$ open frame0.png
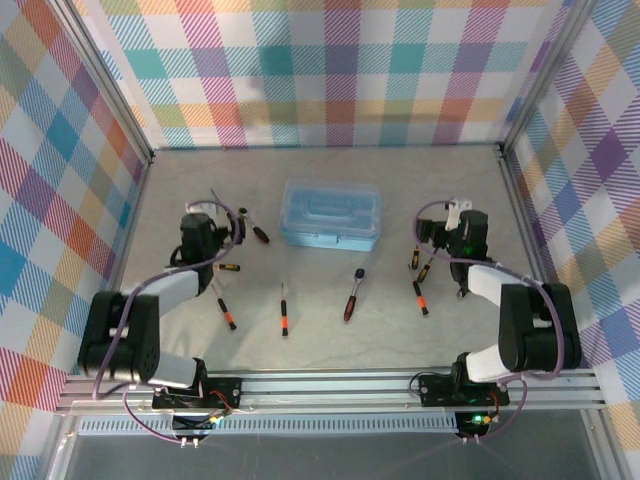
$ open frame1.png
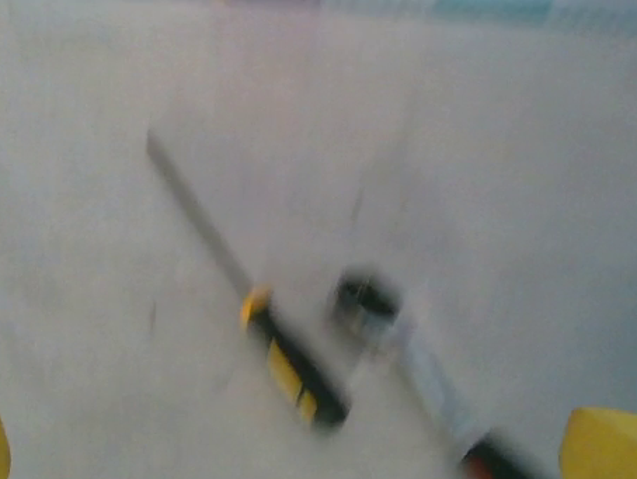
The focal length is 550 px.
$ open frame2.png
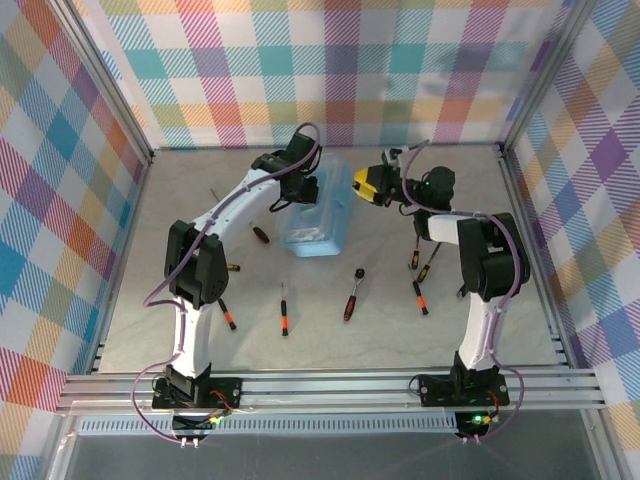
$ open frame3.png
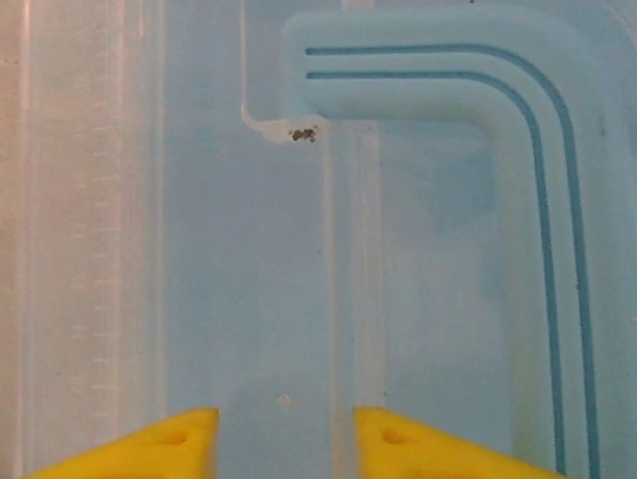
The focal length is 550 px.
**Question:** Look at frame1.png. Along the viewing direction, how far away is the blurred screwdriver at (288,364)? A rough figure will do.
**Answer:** About 8 in.

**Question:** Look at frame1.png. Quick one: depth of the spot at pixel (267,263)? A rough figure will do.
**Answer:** About 10 in.

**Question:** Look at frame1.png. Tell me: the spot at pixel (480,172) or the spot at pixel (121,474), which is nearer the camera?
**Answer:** The spot at pixel (121,474).

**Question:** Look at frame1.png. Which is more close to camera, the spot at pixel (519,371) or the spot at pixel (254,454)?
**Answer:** The spot at pixel (254,454).

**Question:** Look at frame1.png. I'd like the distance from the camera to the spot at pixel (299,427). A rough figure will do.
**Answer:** About 8 in.

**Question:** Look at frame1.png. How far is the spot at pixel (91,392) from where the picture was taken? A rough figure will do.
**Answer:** About 8 in.

